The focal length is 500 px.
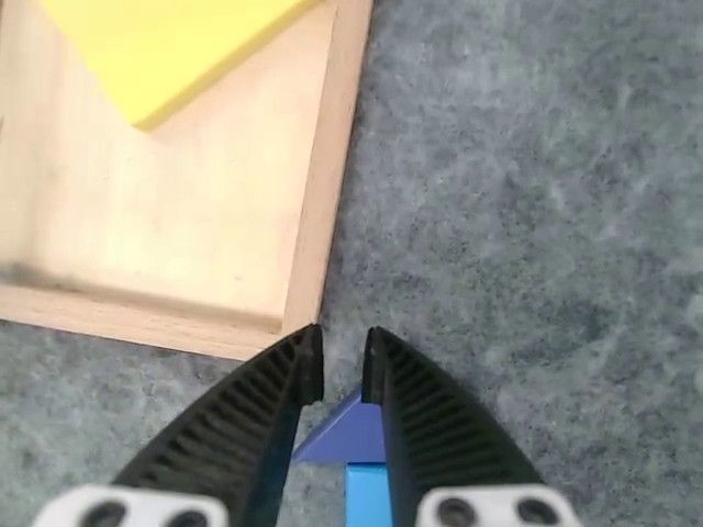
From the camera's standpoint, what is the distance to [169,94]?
0.14 m

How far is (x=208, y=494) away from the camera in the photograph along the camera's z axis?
0.08 meters

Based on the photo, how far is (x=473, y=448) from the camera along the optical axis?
0.09m

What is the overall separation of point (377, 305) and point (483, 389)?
0.04 metres

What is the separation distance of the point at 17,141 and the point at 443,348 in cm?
14.7

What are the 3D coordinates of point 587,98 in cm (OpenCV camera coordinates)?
(7.3, -4.9, 15.3)

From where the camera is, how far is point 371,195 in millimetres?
156

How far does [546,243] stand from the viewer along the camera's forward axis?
155mm

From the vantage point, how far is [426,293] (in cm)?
15.7

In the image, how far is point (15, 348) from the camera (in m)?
0.16

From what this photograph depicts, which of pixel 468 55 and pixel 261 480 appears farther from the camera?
pixel 468 55

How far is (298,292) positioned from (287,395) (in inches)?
1.83

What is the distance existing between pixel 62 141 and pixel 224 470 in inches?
4.76

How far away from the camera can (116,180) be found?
15.4 centimetres

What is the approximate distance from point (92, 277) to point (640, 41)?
18.3 cm

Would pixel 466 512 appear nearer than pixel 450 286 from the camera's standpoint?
Yes

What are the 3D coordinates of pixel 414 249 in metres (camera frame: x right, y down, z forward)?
(0.021, -0.002, 0.156)

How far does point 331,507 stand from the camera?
16.0cm

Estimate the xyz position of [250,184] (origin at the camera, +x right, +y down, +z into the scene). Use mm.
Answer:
(-29, -22, 153)

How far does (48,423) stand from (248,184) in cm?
9.9

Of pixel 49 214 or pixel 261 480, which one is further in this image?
pixel 49 214
